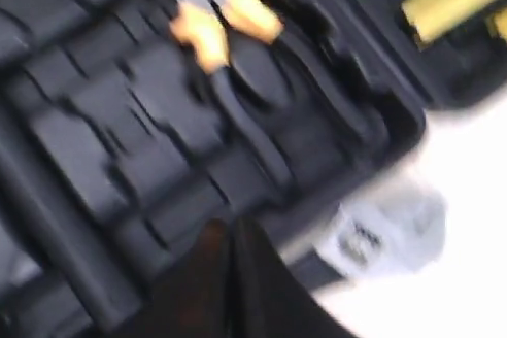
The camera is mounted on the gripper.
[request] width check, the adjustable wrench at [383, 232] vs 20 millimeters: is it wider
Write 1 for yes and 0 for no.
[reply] 1
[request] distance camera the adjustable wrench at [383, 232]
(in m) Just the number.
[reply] 0.231
